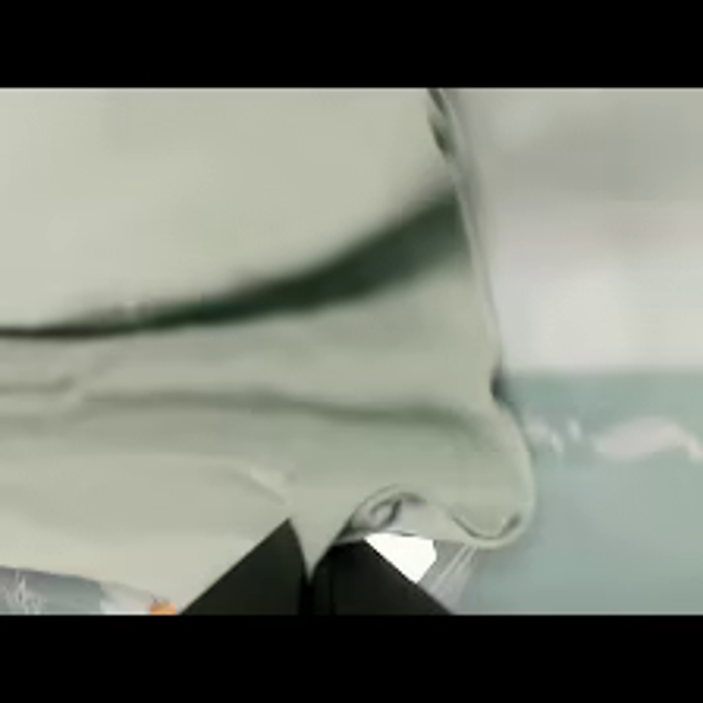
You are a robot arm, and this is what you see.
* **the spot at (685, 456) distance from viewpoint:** 0.19 metres
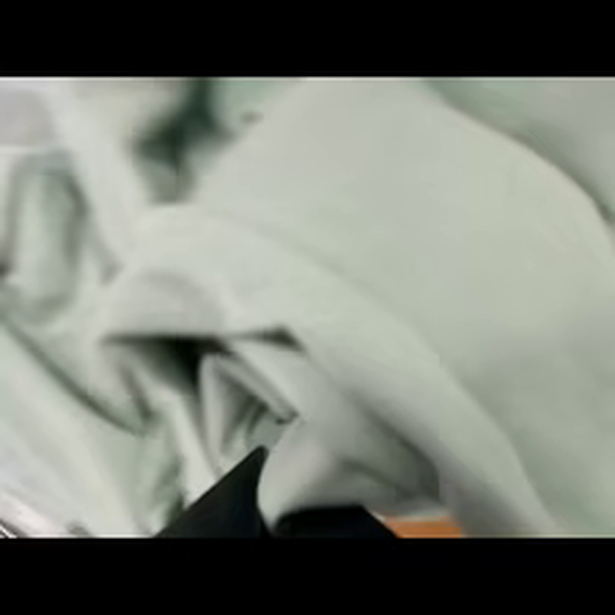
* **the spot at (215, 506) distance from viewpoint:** 0.15 metres
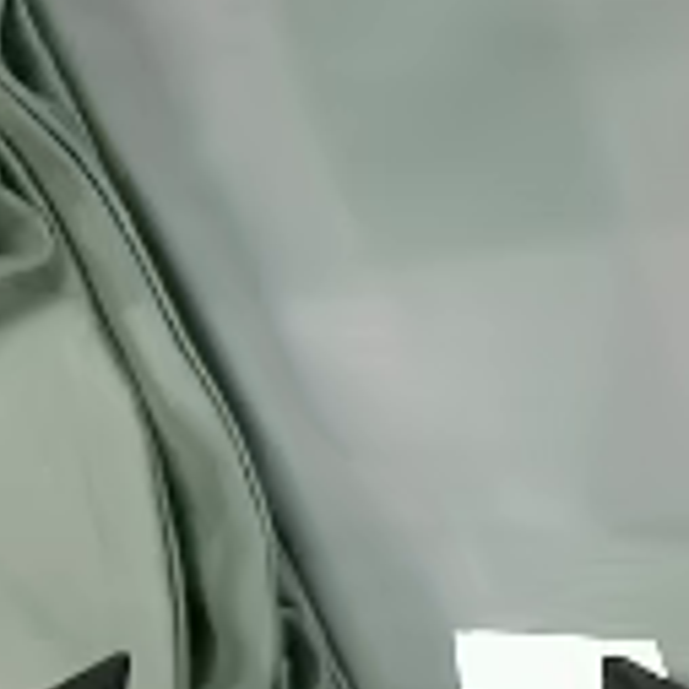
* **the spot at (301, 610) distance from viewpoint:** 0.23 metres
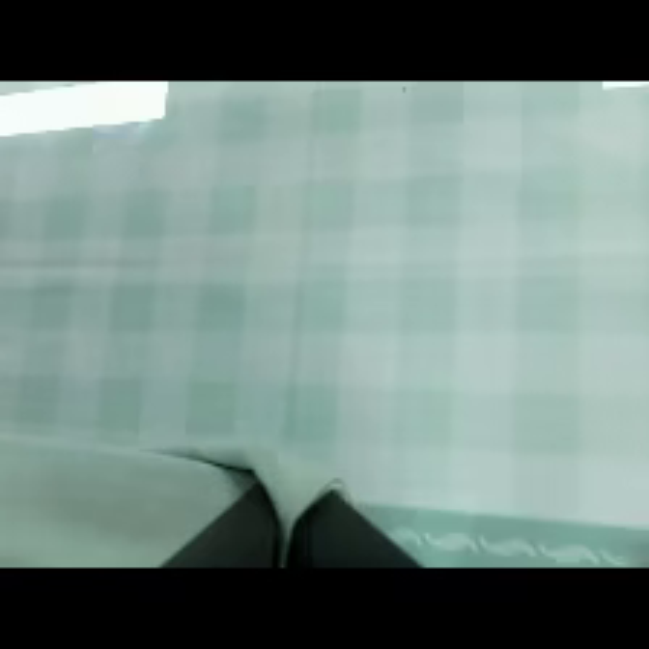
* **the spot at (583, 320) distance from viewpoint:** 0.44 metres
